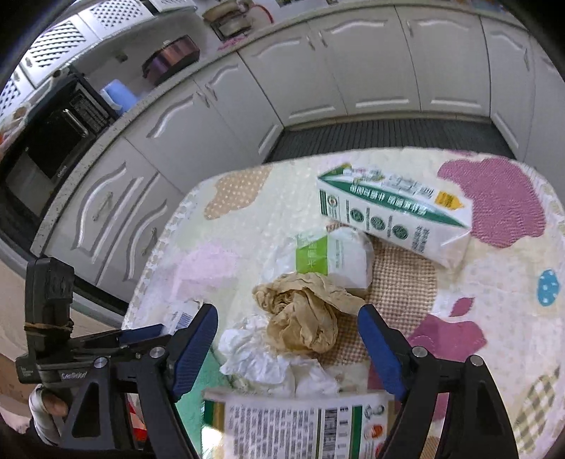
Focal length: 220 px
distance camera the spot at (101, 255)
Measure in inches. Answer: 20.1
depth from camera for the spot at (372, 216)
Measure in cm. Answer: 14.2
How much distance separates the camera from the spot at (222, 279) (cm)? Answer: 22.5
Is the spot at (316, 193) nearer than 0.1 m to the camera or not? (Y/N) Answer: N
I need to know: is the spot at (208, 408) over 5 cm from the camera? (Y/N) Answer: Y
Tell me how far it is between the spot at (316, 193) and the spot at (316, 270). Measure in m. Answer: 0.106
